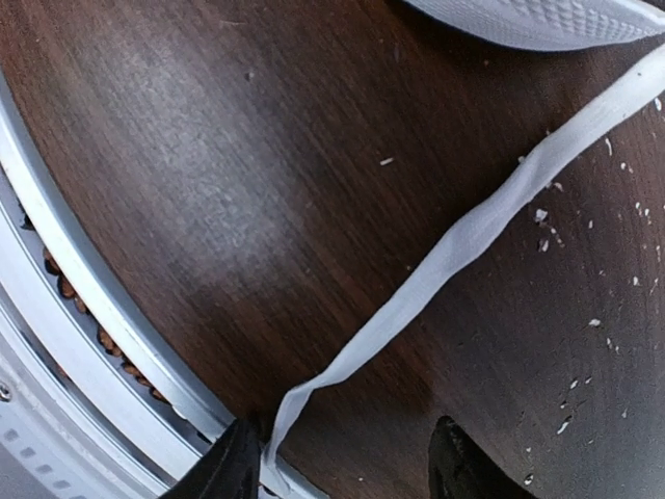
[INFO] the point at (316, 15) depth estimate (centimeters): 6.6
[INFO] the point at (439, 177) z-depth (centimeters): 7.8
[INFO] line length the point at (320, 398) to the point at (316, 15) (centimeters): 9.7
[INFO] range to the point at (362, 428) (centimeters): 9.7
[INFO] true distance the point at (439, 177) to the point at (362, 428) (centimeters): 7.5
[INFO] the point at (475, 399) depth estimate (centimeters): 9.7
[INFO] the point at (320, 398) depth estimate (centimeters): 9.3
